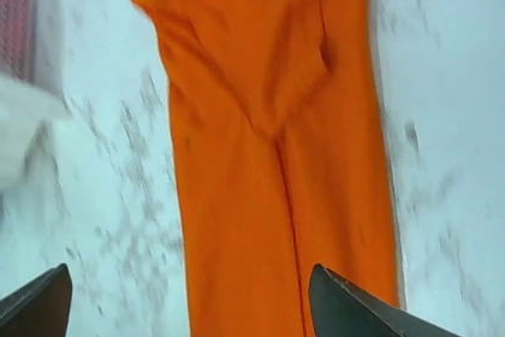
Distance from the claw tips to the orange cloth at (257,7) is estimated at 295 mm.
